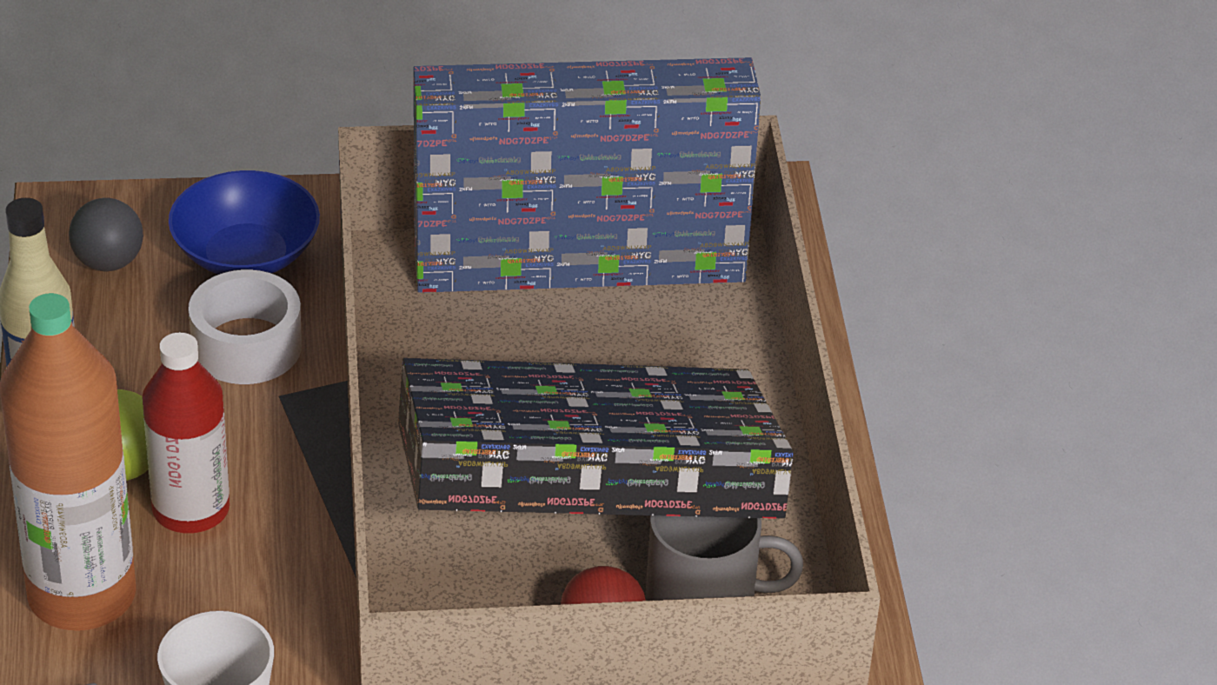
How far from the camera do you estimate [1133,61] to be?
4248 millimetres

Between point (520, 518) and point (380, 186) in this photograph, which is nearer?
point (520, 518)

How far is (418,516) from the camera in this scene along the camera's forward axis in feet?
8.384

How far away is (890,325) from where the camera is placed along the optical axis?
3.821 m

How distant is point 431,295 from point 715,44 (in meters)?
1.554

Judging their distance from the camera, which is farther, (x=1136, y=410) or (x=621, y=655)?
(x=1136, y=410)

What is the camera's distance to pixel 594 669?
2.374 m

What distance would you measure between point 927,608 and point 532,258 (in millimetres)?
921

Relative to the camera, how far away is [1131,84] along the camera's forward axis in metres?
4.208

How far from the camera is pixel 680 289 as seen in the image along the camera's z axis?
2780 mm

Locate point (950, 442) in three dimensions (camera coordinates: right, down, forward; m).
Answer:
(0.412, 0.120, 3.670)

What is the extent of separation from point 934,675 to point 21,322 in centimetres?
127.8

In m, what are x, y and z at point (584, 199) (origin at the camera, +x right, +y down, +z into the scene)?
(-0.021, -0.127, 2.709)

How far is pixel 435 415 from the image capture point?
2.396 metres

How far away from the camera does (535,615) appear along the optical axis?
232.5 centimetres

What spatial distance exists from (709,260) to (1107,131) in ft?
4.909

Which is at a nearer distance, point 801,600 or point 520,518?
point 801,600
